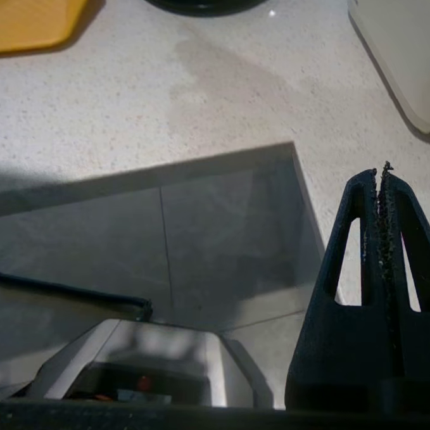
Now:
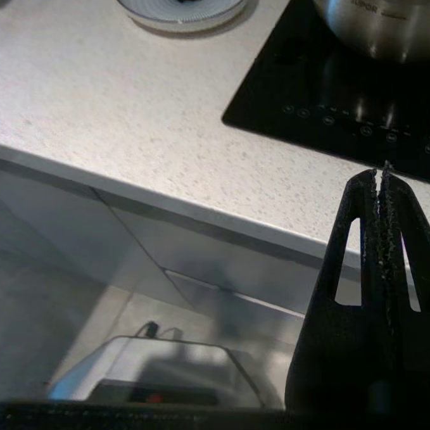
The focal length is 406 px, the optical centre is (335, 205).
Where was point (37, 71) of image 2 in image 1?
[180, 44]
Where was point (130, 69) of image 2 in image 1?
[275, 58]
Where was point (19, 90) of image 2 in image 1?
[160, 61]
